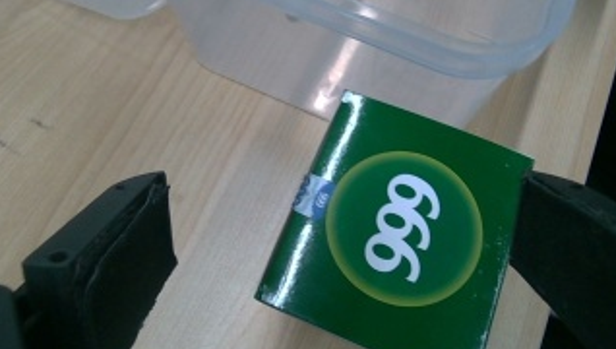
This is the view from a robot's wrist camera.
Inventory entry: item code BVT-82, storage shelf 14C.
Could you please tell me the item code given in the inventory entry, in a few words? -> BVT-82
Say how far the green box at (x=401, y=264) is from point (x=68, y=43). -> Best guess: 249 millimeters.
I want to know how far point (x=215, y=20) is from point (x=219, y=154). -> Approximately 73 millimeters.
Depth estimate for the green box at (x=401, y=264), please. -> It's 141 millimeters away.
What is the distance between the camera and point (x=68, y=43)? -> Around 263 millimeters.
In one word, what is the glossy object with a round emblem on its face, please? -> Box
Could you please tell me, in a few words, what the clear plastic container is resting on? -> A light wooden surface
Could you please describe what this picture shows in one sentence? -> A green box with a white number 999 in a circle sits between two black gripper fingers above a light wooden surface, with a clear plastic container nearby.
